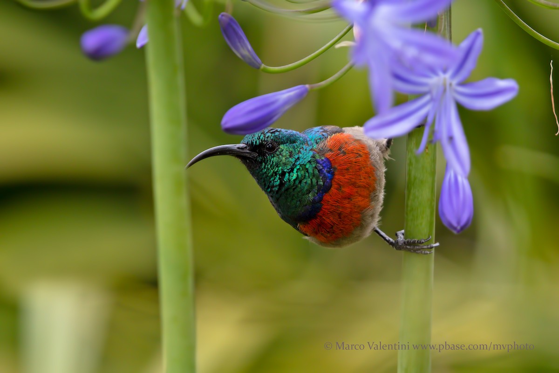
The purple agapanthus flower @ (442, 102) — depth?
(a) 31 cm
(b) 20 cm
(a)
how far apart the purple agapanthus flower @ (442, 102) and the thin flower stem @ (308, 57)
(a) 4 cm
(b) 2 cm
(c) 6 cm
(c)
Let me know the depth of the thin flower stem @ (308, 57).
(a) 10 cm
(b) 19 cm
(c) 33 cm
(c)
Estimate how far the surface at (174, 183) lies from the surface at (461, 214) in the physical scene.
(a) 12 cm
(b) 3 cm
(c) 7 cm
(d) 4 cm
(a)
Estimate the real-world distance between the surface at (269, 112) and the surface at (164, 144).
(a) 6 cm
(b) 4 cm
(a)
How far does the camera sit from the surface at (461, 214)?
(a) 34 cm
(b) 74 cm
(a)
